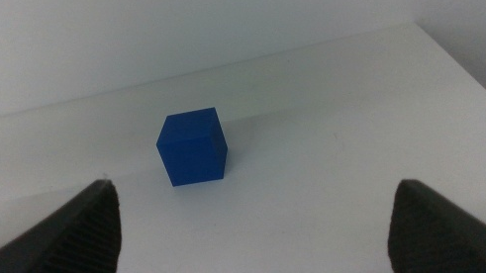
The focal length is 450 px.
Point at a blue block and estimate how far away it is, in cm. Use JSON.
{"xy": [190, 142], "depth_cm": 39.7}
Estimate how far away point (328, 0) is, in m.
0.611
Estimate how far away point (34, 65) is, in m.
0.664
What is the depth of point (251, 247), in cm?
34.5
